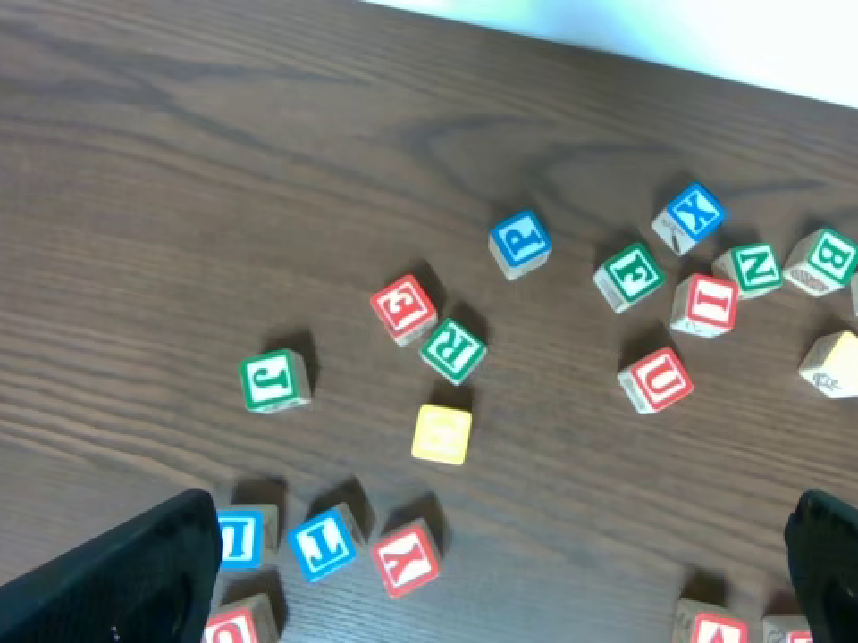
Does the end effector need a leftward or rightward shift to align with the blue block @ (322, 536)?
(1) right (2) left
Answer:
(2) left
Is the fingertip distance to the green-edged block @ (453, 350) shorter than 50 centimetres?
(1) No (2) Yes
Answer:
(2) Yes
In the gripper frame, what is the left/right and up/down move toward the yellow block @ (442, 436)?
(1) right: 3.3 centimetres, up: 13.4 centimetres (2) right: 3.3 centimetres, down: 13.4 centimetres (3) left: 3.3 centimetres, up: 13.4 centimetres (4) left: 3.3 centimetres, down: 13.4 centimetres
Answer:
(4) left: 3.3 centimetres, down: 13.4 centimetres
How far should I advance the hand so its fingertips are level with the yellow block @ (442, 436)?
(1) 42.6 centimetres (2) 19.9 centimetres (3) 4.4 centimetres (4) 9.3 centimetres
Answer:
(2) 19.9 centimetres
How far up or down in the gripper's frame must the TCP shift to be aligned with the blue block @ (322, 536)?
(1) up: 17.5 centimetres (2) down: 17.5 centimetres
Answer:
(2) down: 17.5 centimetres
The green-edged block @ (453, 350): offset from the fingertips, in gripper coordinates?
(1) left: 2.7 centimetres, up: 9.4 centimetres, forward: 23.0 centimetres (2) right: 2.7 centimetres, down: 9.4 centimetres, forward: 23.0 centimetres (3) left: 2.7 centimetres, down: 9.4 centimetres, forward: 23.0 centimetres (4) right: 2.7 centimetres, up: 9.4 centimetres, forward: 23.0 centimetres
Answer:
(3) left: 2.7 centimetres, down: 9.4 centimetres, forward: 23.0 centimetres
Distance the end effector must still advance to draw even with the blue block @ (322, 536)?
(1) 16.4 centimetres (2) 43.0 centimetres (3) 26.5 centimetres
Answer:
(1) 16.4 centimetres
